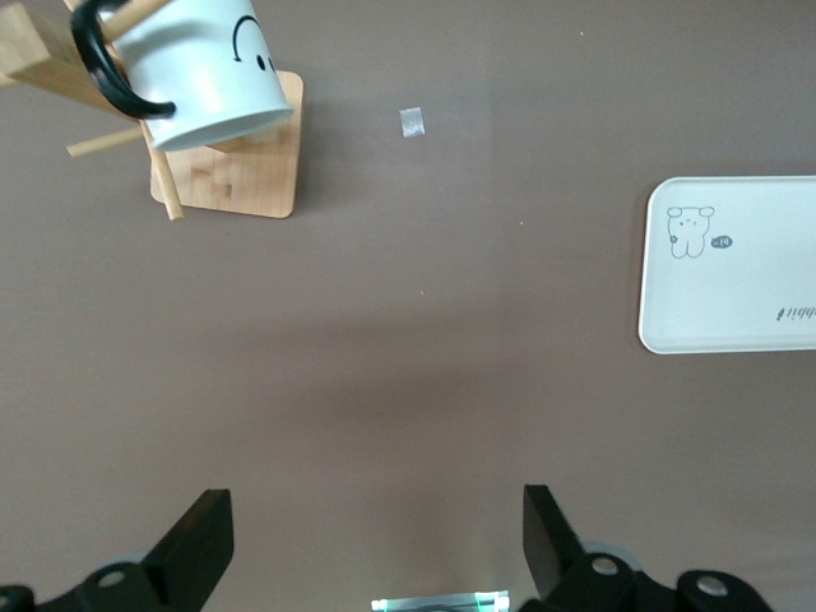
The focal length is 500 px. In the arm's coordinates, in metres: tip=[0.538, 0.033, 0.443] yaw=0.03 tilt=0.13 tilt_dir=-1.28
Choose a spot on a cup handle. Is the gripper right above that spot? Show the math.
Cup handle: at (86, 28)
Spot straight below the gripper: (390, 284)
Offset right in the picture: about -0.139 m
Offset up in the picture: about 0.181 m
Picture right, in the arm's axes = (cos(yaw), sin(yaw)) = (cos(0.03), sin(0.03)) = (1.000, 0.030)
Picture up, in the arm's axes = (-sin(yaw), cos(yaw)) = (-0.030, 1.000)
Move = offset right * picture right + offset up * picture up = -0.139 * (1.000, 0.030) + 0.181 * (-0.030, 1.000) = (-0.144, 0.177) m
Goal = tip + move = (0.538, 0.033) + (-0.144, 0.177) = (0.394, 0.210) m
Length of the move = sqrt((-0.144)^2 + 0.177^2) = 0.228 m
Lined up (within 0.02 m)? 0.228 >= 0.02, so no
